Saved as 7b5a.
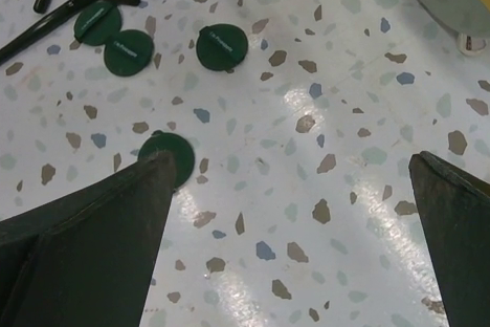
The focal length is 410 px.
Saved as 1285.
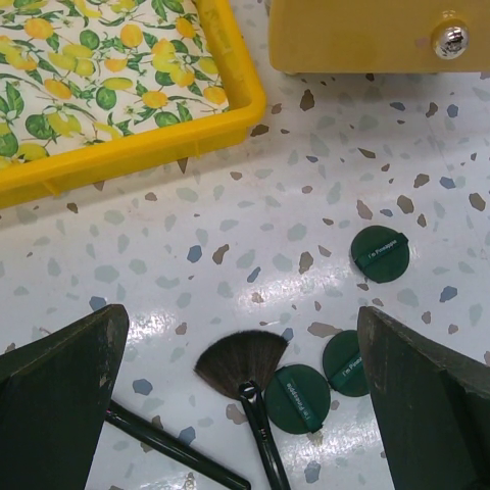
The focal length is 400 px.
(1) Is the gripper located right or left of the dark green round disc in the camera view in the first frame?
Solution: right
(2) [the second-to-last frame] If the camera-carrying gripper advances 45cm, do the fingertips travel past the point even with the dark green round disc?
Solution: yes
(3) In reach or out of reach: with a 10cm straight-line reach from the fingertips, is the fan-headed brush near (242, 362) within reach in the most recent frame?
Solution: no
